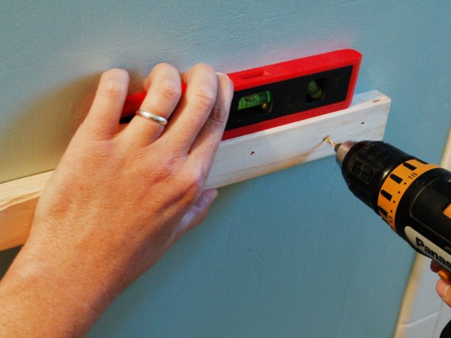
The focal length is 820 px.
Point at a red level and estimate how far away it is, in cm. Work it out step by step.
Location: (285, 91)
Edges: (122, 115), (357, 73)
Span in pixels = √((357 - 122)² + (115 - 73)²) = 239 px
Real span ≈ 17.5 cm
Distance from the camera = focal length × real span / span in pixels = 820 × 17.5 / 239 = 60.0 cm
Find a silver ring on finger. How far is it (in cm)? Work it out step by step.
Location: (152, 117)
Edges: (136, 110), (167, 123)
Span in pixels = √((167 - 136)² + (123 - 110)²) = 34 px
Real span ≈ 2.1 cm
Distance from the camera = focal length × real span / span in pixels = 820 × 2.1 / 34 = 50.6 cm
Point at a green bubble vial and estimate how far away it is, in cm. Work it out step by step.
Location: (255, 100)
Edges: (238, 104), (271, 97)
Span in pixels = √((271 - 238)² + (104 - 97)²) = 34 px
Real span ≈ 2.5 cm
Distance from the camera = focal length × real span / span in pixels = 820 × 2.5 / 34 = 60.3 cm
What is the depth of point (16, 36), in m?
0.507
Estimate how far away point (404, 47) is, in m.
0.650
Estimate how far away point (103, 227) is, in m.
0.531
